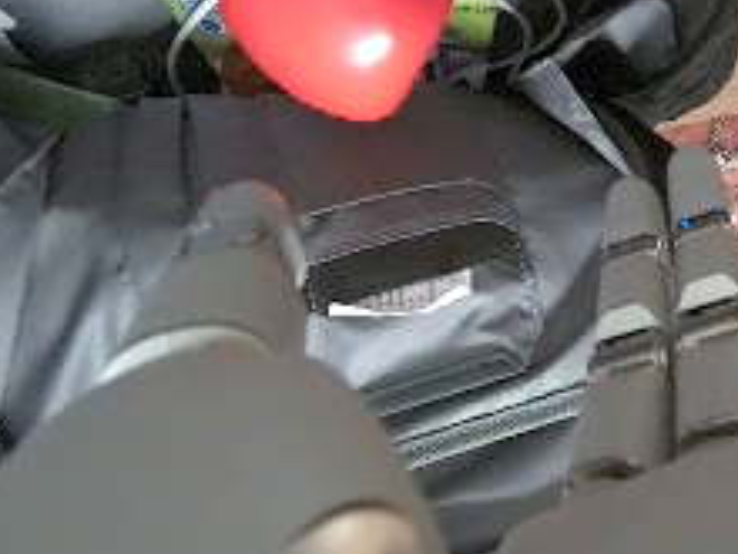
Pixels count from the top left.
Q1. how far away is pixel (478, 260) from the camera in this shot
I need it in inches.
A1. 11.7 in or so.

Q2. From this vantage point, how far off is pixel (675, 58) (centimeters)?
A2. The camera is 29.3 cm from pixel (675, 58).

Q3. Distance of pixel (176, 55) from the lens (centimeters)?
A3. 37.9 cm from the camera.

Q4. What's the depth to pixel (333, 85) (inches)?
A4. 10.8 in or so.

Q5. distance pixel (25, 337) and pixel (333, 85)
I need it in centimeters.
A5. About 13.5 cm apart.

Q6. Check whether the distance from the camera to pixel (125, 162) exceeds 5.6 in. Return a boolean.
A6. True

